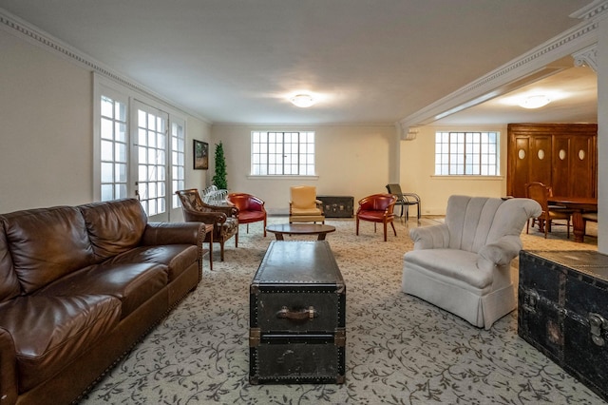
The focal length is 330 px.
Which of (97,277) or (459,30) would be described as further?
(459,30)

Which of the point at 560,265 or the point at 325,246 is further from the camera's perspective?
the point at 325,246

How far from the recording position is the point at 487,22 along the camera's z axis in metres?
2.95

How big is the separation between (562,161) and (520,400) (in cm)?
935

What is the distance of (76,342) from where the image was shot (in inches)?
59.1

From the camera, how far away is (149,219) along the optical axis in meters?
5.53

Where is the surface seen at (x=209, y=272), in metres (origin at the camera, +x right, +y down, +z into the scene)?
(-1.11, 0.82, 3.84)

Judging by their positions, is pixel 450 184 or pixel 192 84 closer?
pixel 192 84

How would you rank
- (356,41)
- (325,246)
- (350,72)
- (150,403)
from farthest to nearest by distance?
(350,72) > (356,41) > (325,246) > (150,403)

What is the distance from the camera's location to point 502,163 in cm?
895

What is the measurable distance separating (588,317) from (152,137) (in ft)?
19.2

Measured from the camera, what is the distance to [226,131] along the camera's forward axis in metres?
8.79

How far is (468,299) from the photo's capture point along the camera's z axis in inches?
98.8

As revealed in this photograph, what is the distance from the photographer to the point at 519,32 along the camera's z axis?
124 inches

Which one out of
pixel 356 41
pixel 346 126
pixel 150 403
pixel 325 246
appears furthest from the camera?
pixel 346 126

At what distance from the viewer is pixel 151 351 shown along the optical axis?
2.15 m

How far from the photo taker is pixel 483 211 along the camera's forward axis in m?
3.06

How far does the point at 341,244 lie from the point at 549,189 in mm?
4161

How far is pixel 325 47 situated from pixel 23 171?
3210 mm

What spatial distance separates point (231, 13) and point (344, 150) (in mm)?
6298

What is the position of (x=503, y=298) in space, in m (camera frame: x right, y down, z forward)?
(1.59, 0.77, 2.63)

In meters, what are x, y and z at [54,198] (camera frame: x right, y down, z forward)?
(-2.64, -0.05, 3.47)

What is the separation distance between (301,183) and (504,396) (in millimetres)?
7475
